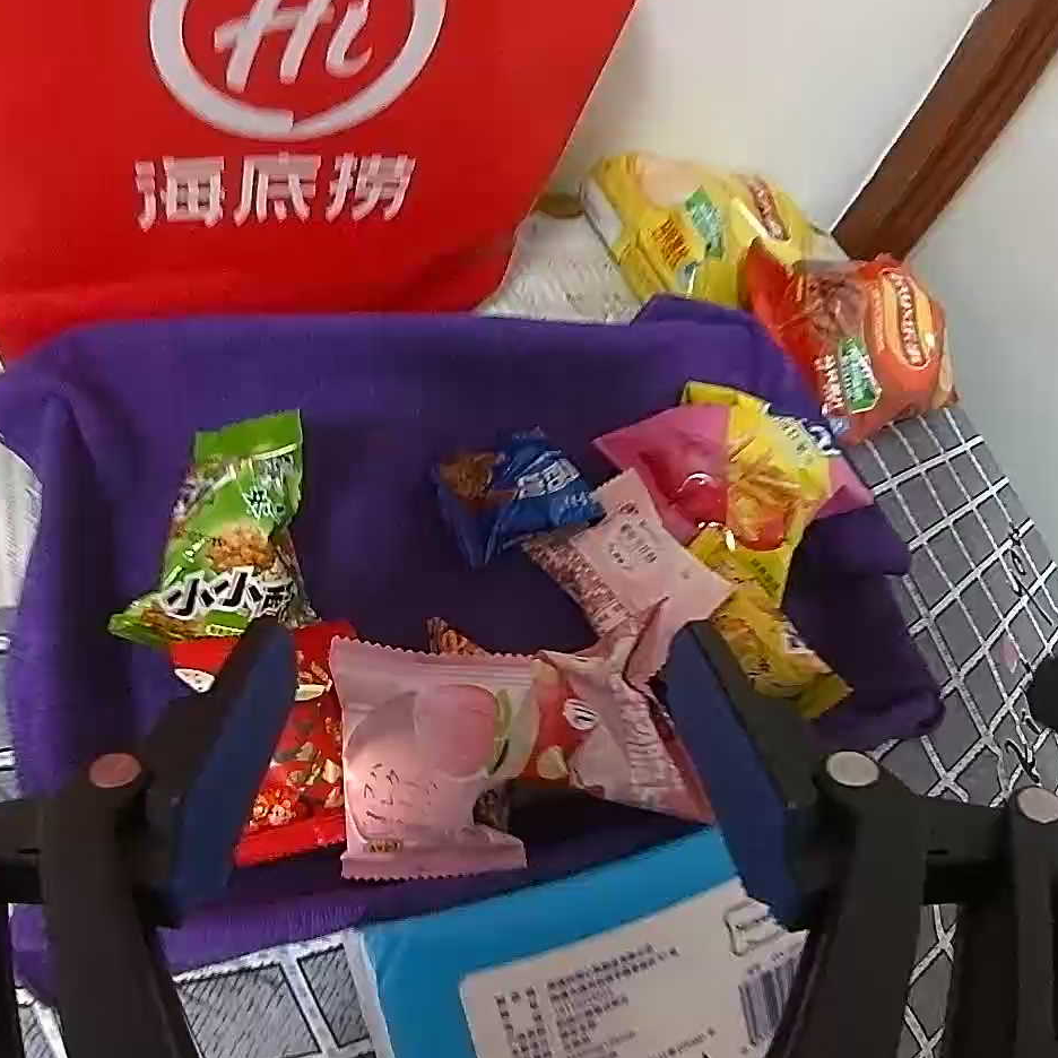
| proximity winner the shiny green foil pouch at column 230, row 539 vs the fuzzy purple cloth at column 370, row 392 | shiny green foil pouch |
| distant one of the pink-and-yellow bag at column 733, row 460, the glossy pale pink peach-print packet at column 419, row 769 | pink-and-yellow bag |
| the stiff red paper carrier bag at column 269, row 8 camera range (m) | 0.154 |
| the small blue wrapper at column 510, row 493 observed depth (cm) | 25.5 |
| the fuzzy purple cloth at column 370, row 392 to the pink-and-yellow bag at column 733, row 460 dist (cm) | 14.6 |
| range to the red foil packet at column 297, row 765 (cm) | 17.8 |
